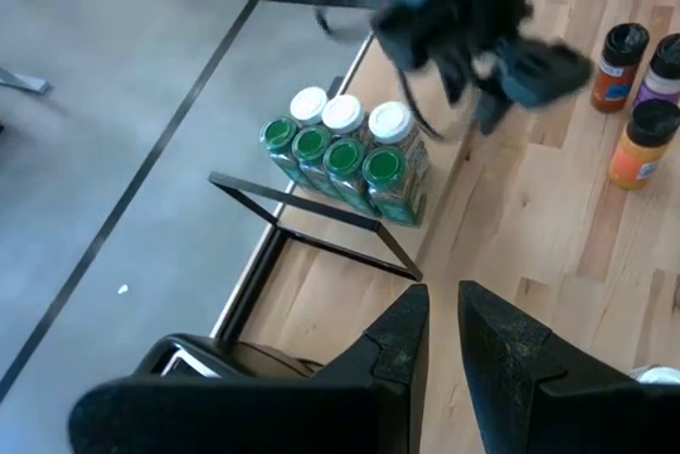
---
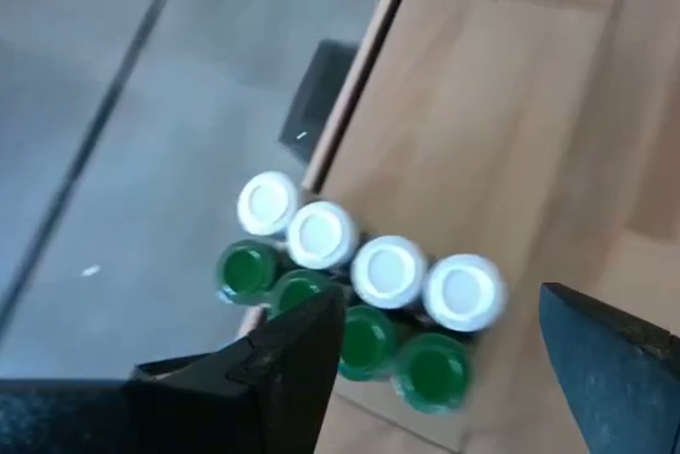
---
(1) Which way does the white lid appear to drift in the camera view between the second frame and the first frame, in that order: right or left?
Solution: left
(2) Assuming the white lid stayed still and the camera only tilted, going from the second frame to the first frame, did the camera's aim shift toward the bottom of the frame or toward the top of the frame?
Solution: toward the bottom of the frame
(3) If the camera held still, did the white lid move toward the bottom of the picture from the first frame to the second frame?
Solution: yes
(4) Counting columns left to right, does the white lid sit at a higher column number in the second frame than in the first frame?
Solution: yes
